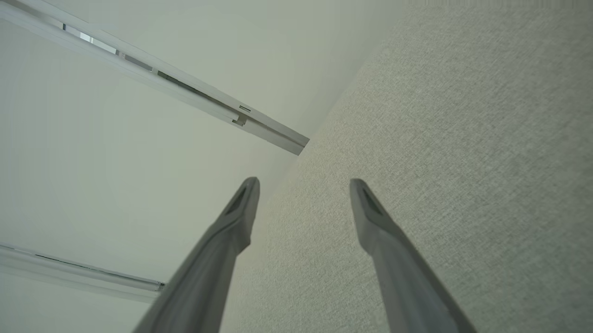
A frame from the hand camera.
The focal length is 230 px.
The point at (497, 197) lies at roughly 13.3 cm from the camera.
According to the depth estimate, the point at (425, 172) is 18.1 cm from the camera.
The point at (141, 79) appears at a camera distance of 63.4 cm.
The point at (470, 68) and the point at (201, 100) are 66.2 cm apart.
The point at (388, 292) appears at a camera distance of 6.8 cm.
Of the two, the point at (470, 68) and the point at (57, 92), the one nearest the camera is the point at (470, 68).
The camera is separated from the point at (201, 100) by 68.0 cm.
